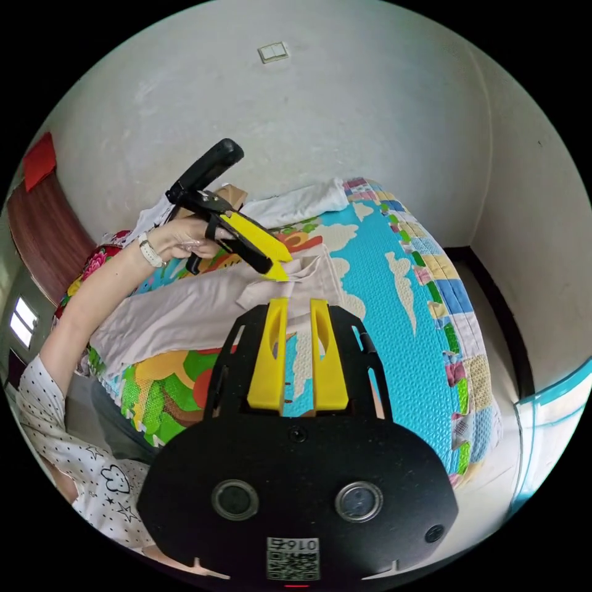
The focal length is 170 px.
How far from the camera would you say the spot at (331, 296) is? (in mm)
Relative to the camera, the spot at (331, 296) sits at a depth of 371 millimeters.
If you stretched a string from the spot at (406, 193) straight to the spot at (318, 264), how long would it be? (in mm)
Measured in 3D, the distance from the spot at (406, 193) to the spot at (318, 264) is 1031 millimeters.
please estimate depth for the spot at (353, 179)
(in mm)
By my estimate, the spot at (353, 179) is 812 millimeters from the camera.
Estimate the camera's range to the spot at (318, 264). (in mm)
The spot at (318, 264) sits 440 millimeters from the camera.
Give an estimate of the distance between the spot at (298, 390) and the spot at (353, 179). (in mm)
The Euclidean distance from the spot at (298, 390) to the spot at (353, 179) measures 1033 millimeters.
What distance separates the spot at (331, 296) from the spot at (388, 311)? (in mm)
The estimated distance from the spot at (388, 311) to the spot at (331, 296) is 123 millimeters.
